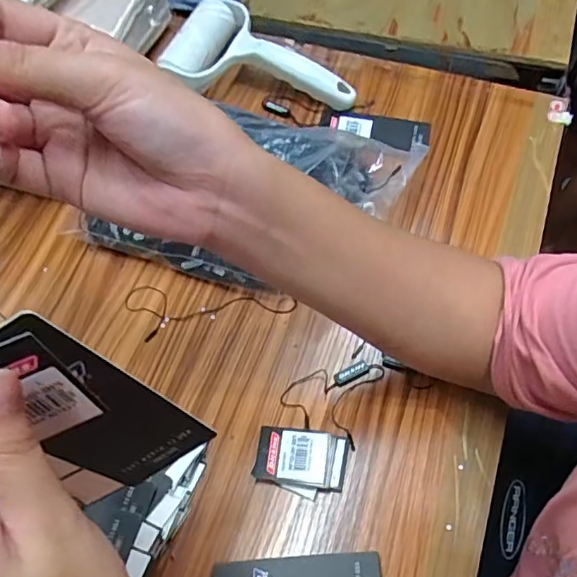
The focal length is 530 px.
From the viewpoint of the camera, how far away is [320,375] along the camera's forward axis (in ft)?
1.359

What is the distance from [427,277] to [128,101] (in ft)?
0.575

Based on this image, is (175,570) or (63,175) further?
(175,570)

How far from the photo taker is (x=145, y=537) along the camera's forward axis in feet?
1.120

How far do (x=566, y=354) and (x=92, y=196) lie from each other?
0.818ft

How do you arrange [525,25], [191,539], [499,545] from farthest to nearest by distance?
1. [525,25]
2. [499,545]
3. [191,539]

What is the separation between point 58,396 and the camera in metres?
0.196

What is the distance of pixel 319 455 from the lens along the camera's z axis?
1.209 feet

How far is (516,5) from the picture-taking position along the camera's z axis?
2.034ft

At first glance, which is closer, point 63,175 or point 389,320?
point 63,175

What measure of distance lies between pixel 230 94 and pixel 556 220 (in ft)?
3.341

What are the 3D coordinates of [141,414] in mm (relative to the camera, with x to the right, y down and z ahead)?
(-58, 53, 218)

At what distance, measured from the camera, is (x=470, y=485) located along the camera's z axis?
361 mm

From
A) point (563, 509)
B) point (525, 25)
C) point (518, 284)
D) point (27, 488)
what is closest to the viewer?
point (27, 488)

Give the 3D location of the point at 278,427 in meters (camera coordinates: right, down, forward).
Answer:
(-0.006, 0.105, 0.384)

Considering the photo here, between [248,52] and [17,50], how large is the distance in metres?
0.384

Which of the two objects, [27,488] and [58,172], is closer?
[27,488]

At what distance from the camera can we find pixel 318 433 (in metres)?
0.377

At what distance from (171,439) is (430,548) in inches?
8.39

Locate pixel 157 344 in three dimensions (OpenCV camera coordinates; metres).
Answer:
(-0.104, 0.049, 0.443)

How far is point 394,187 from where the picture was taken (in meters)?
0.451

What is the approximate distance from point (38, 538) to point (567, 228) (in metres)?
1.435

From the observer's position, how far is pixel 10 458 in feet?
0.540
